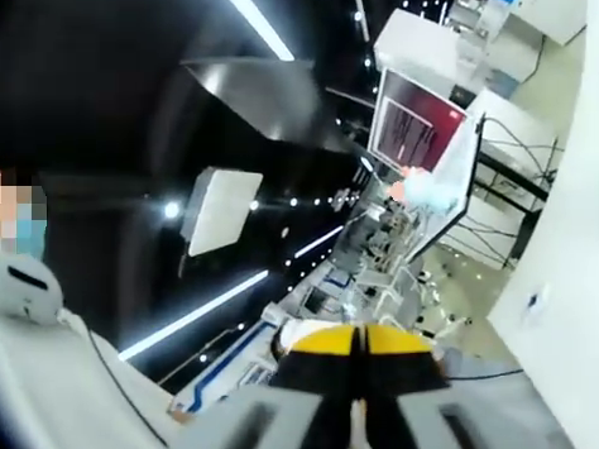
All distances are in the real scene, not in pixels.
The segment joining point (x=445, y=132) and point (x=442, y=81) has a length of 4.001 meters.
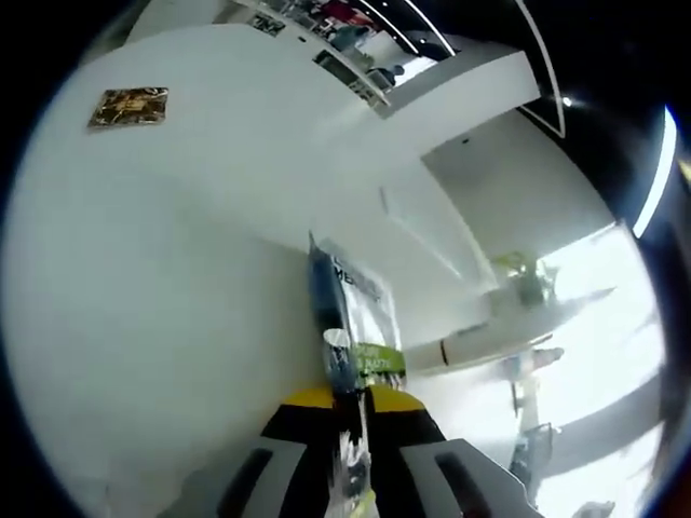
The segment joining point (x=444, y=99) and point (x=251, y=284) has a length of 2.554 meters.
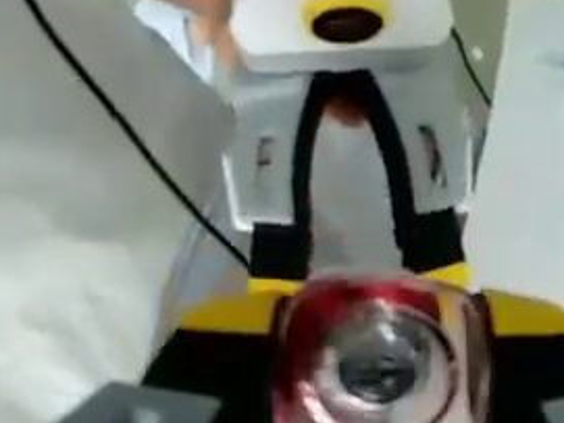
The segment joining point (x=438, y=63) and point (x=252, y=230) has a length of 0.097 meters.
